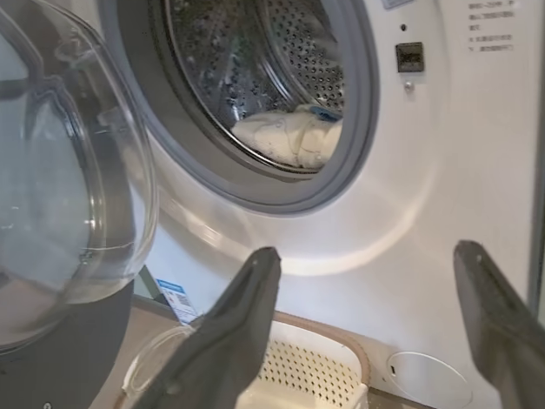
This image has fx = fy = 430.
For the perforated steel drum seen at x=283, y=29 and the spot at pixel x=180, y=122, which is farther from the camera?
The perforated steel drum seen at x=283, y=29
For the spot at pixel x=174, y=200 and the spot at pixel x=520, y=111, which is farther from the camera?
The spot at pixel x=174, y=200
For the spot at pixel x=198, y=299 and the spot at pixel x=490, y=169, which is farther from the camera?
The spot at pixel x=198, y=299
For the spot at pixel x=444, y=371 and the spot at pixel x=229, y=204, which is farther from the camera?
The spot at pixel x=229, y=204
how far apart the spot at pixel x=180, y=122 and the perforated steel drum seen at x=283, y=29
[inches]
12.4 inches
